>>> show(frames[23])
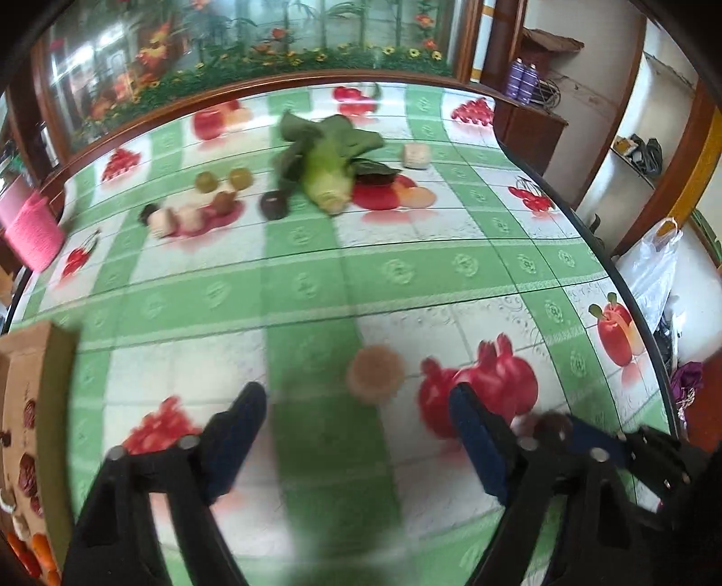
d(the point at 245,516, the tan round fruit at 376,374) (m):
0.107
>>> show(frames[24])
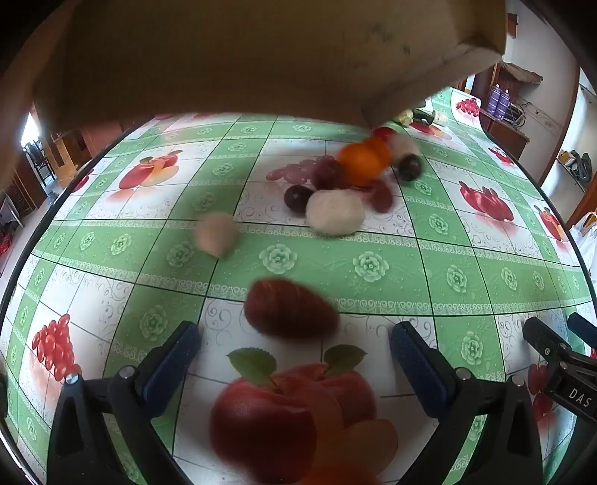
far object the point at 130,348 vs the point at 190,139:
point at 190,139
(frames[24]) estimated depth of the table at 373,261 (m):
0.138
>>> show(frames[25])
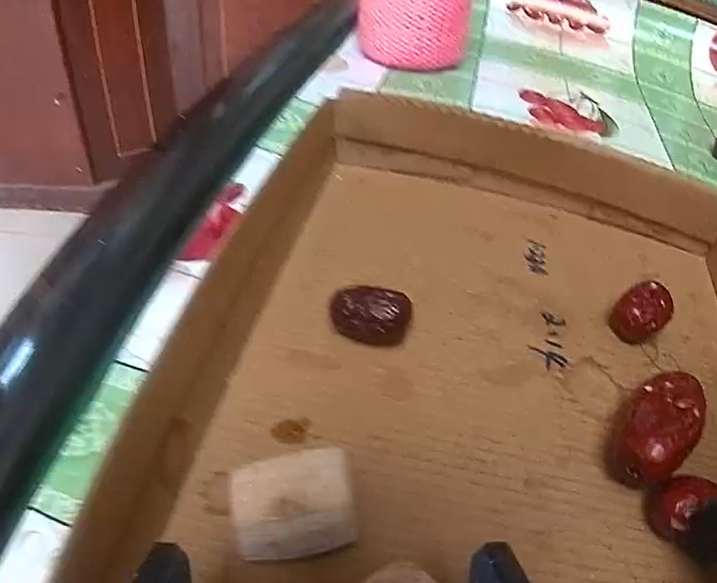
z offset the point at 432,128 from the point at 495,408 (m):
0.080
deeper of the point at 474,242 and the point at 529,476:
point at 474,242
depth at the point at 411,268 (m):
0.227
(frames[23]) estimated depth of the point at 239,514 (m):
0.108
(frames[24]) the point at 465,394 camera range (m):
0.050
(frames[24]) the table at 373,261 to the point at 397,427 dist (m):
0.099
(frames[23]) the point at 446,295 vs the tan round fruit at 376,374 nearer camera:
tan round fruit at 376,374
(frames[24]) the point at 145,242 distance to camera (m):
0.147
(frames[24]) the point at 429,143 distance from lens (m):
0.257
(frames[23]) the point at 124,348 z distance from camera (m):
0.153
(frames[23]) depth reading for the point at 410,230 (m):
0.225
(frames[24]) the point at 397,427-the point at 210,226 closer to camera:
point at 397,427
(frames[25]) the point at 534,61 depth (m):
0.429
